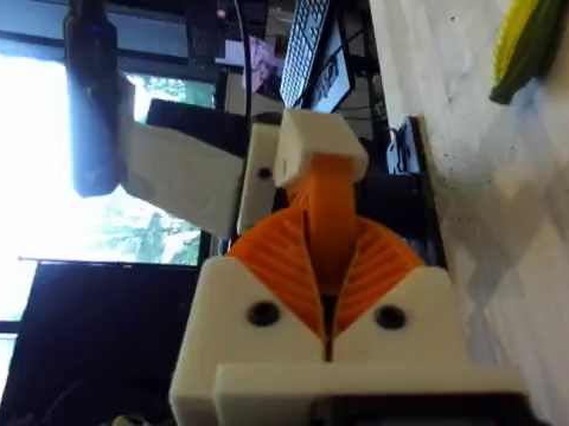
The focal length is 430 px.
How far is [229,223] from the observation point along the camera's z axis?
0.930ft

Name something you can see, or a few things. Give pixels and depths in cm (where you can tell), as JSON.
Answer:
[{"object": "white holder", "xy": [313, 144]}, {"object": "yellow vegetable", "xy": [529, 43], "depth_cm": 27.1}]

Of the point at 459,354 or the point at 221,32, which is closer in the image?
the point at 459,354

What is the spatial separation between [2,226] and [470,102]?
8.972ft

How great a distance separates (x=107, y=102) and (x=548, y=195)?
11.56 inches

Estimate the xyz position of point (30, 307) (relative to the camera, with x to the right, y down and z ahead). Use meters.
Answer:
(-1.071, 0.399, 1.925)

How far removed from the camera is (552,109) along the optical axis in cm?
27.0

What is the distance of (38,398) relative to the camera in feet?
5.589

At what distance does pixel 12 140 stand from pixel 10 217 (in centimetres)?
55.2

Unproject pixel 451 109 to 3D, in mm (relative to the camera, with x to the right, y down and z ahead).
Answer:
(160, -100, 404)

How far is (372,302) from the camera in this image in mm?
154

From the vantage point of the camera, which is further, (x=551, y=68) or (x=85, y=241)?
(x=85, y=241)

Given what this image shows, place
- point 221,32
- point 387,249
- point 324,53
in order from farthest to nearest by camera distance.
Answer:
point 221,32, point 324,53, point 387,249

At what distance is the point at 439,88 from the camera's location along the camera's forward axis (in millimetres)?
434

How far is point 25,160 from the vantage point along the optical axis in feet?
9.000

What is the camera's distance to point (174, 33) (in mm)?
3010

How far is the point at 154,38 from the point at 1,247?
1.627 meters

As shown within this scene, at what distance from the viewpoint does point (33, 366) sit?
178.3 centimetres
